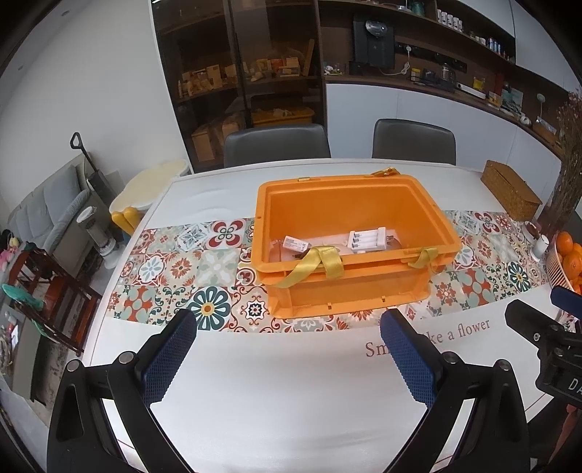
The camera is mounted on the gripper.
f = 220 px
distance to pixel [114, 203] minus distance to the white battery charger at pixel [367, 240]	32.5 in
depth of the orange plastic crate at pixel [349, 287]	12.6 in
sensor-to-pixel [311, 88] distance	52.2 in
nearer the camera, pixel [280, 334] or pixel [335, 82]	Pixel [280, 334]
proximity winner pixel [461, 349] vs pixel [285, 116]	Pixel [461, 349]
